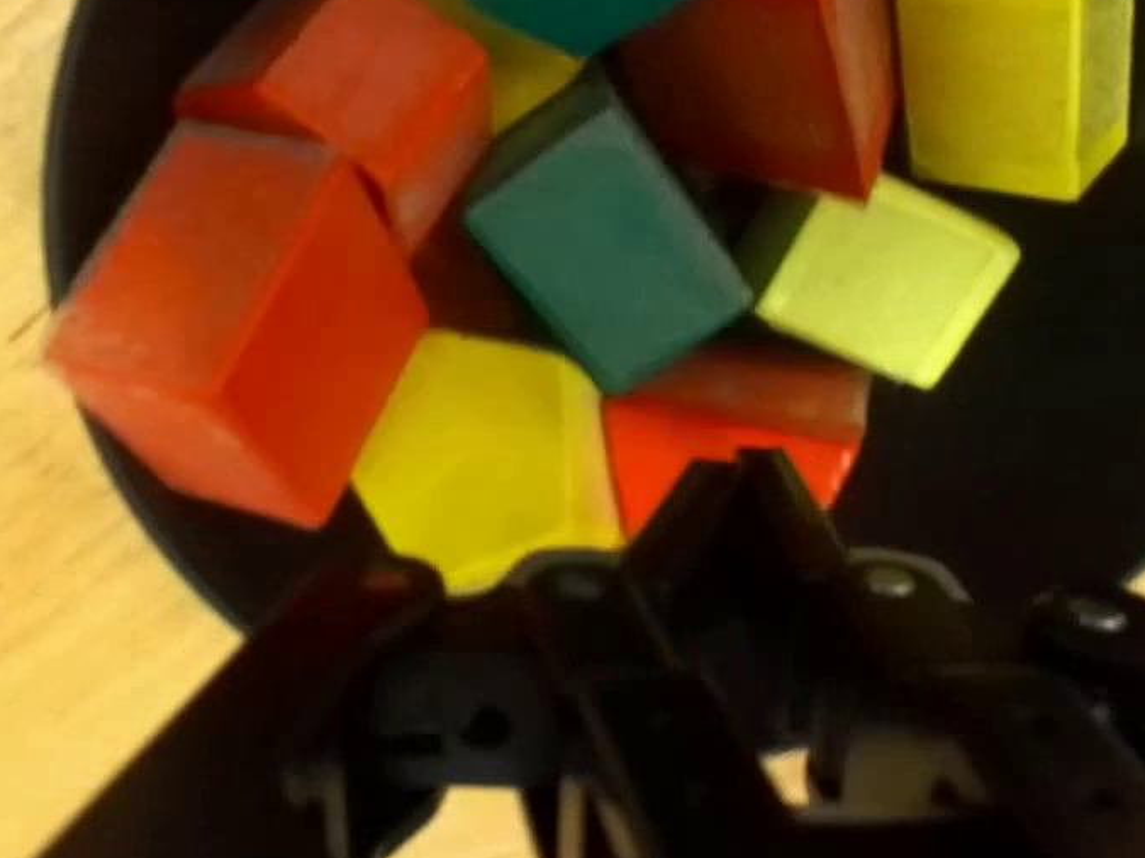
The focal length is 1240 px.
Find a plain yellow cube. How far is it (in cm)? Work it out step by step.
Position in the image: (1011, 56)
Edge pixels: (899, 59), (1132, 59)
Apparent size = 1132 - 899 = 233 px
Actual size ~ 3.2 cm
Depth = focal length * actual size / apparent size = 1240 * 3.2 / 233 = 17.0 cm
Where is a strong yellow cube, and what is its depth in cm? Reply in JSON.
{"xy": [487, 465], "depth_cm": 19.5}
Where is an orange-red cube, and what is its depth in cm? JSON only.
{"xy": [240, 323], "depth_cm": 15.0}
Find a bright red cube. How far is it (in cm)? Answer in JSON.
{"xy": [725, 424], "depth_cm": 19.5}
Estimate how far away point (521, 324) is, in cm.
19.2
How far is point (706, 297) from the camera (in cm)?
18.9
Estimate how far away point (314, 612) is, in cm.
11.9
